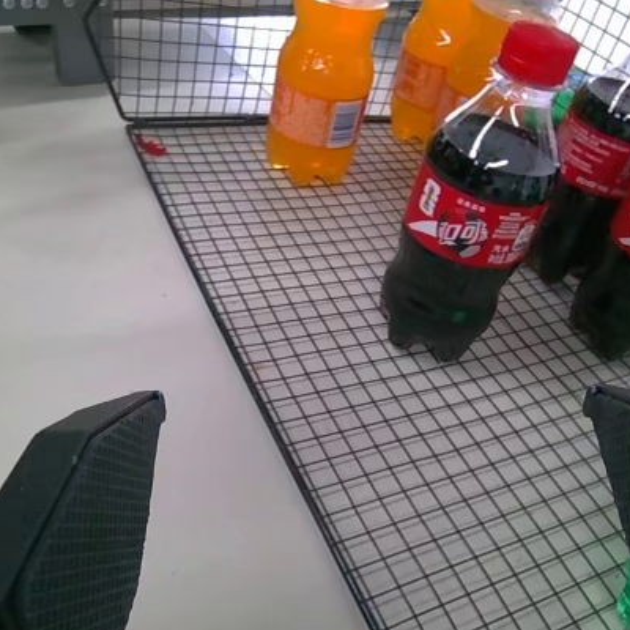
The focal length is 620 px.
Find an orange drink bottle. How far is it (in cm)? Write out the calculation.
Pixel: (325, 65)
Edge pixels: (276, 79), (367, 97)
Apparent size = sqrt((367 - 276)^2 + (97 - 79)^2) = 93 px
Physical size: about 5.8 cm
Depth = focal length * physical size / apparent size = 620 * 5.8 / 93 = 38.7 cm
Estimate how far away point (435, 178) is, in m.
0.273
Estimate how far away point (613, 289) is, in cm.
33.0
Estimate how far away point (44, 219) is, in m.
0.352
